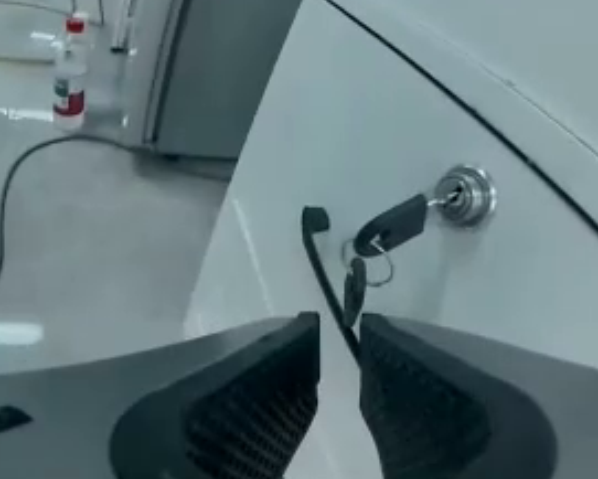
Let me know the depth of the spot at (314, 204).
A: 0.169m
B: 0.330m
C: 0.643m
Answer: A
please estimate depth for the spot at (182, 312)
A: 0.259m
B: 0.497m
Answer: B
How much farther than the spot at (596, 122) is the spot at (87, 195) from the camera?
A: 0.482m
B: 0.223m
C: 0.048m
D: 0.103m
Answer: A
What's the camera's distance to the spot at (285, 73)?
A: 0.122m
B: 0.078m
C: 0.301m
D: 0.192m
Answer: D
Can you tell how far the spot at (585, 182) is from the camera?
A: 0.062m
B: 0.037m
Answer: A
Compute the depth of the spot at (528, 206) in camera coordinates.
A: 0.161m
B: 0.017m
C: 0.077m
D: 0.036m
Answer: C
